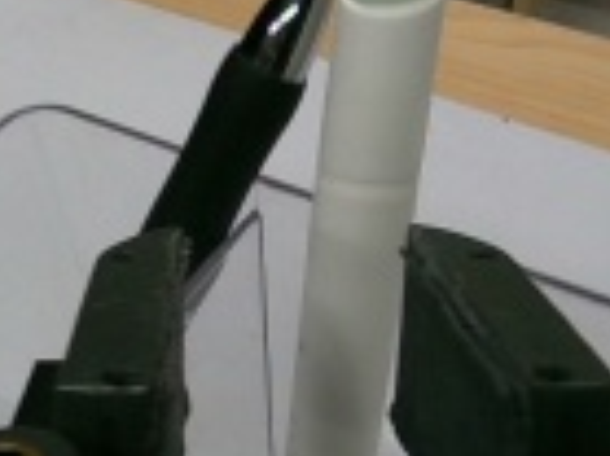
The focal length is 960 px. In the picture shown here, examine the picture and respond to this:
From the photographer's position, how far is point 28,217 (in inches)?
6.00

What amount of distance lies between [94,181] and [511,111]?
0.230 m

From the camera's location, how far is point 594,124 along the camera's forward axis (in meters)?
0.347

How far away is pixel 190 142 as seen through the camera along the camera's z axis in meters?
0.129

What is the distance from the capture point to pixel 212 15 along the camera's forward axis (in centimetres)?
40.8

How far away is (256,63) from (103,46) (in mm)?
247

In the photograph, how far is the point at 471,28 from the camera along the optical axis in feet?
1.303

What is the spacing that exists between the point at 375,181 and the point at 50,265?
6.9cm

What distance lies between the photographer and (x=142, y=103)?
32.7cm

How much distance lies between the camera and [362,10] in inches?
4.45

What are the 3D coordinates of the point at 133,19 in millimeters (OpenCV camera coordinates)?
(-67, -81, 367)

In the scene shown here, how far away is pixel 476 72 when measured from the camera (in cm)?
37.3

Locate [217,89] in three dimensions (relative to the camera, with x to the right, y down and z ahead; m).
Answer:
(-0.012, -0.018, 0.125)

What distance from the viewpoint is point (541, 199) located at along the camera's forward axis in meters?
0.286

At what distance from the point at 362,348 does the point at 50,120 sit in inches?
2.64

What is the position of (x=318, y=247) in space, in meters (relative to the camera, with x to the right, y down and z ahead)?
(0.001, 0.002, 0.118)
